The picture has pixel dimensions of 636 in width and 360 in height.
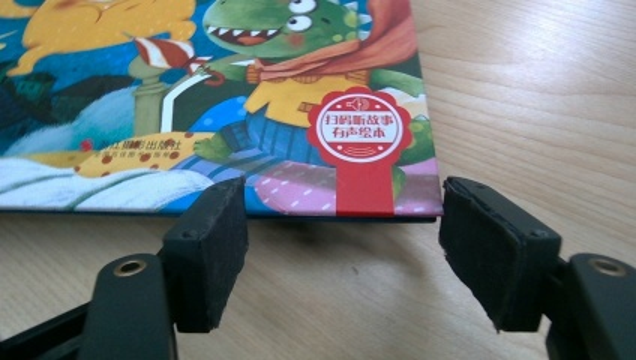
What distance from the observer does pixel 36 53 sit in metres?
0.156

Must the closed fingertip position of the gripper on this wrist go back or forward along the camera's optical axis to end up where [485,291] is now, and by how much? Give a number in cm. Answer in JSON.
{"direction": "back", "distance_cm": 3.6}

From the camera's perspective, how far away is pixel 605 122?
14.8cm

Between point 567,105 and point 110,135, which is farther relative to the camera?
point 567,105

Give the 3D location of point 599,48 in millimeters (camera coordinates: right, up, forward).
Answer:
(149, 69, 171)

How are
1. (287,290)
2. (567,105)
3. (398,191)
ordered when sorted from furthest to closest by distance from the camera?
(567,105)
(287,290)
(398,191)

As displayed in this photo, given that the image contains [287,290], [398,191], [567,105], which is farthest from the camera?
[567,105]

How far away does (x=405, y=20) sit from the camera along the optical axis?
14.9cm

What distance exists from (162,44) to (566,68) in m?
0.200

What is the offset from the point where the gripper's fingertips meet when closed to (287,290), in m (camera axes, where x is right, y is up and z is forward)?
(-0.020, -0.034, 0.006)

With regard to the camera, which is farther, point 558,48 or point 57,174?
point 558,48

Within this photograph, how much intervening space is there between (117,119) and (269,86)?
59 mm

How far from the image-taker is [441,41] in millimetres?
180

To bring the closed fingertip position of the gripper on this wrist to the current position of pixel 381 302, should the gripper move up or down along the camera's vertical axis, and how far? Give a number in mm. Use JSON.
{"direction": "down", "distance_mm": 37}

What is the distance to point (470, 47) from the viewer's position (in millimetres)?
177

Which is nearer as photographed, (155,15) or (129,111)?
(129,111)

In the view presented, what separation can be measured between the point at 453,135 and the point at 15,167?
172 millimetres

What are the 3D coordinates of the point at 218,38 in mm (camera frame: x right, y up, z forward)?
(-46, 65, 150)

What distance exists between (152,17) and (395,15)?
120mm

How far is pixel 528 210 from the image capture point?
0.130 metres

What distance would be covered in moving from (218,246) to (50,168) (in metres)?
0.082

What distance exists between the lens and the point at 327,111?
116 mm

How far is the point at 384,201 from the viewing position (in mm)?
94

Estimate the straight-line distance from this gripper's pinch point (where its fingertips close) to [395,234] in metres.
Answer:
0.031

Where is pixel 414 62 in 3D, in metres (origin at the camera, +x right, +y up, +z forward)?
(0.039, 0.047, 0.131)

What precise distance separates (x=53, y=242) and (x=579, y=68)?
0.259 meters

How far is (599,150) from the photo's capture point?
0.462 feet
